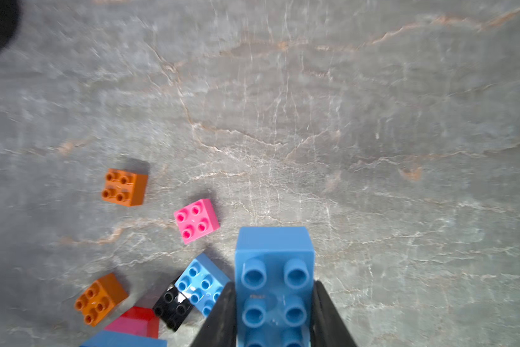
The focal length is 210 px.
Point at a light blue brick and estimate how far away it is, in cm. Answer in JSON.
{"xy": [274, 252], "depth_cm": 8.2}
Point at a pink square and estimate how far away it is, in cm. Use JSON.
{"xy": [196, 217], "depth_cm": 20.7}
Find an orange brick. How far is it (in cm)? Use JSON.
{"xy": [105, 294], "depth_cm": 21.2}
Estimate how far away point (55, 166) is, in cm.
24.6
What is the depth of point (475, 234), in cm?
20.0
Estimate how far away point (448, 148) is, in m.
0.206
